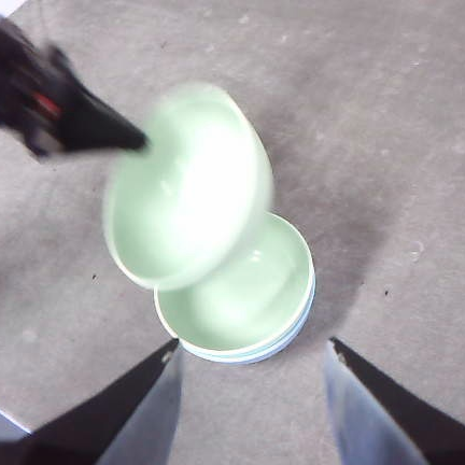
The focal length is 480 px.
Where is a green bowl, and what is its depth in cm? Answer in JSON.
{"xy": [187, 199], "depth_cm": 38.4}
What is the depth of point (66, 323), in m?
0.493
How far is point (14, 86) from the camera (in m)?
0.309
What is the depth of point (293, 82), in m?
0.605
